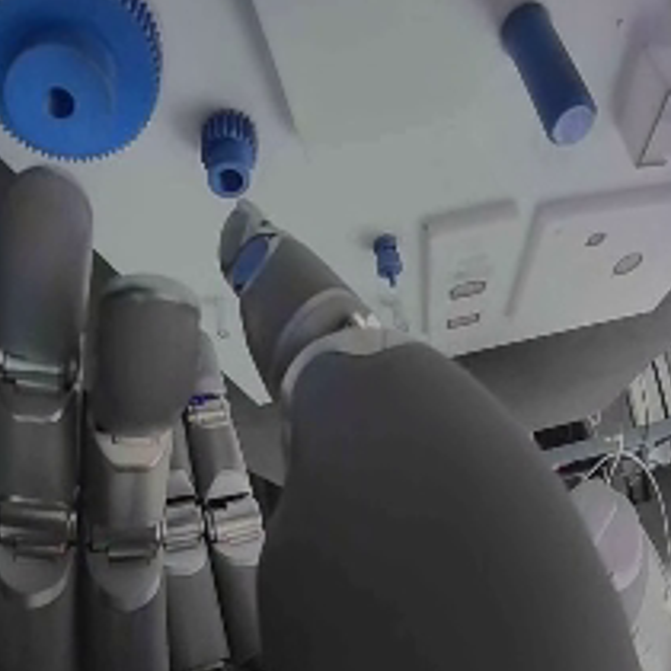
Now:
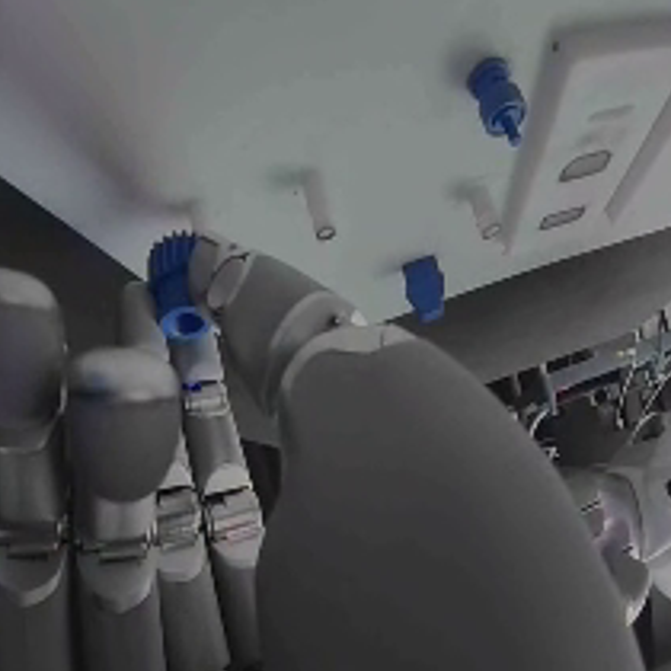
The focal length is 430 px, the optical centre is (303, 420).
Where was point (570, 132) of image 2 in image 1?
[446, 272]
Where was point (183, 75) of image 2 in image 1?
[218, 241]
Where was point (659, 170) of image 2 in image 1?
[537, 290]
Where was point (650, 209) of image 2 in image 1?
[538, 316]
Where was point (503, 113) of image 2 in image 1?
[387, 269]
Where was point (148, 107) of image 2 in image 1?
[199, 252]
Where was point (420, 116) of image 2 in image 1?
[347, 263]
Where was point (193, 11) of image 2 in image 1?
[224, 217]
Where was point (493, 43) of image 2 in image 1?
[383, 228]
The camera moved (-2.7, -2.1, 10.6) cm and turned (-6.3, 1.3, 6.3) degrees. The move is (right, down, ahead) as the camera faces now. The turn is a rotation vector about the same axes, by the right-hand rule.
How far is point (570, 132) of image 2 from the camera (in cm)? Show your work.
In image 1: (446, 272)
Lens distortion: too large to triangulate
Depth ≈ 12.2 cm
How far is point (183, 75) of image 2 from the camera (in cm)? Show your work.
In image 1: (218, 241)
Lens distortion: too large to triangulate
Depth ≈ 8.9 cm
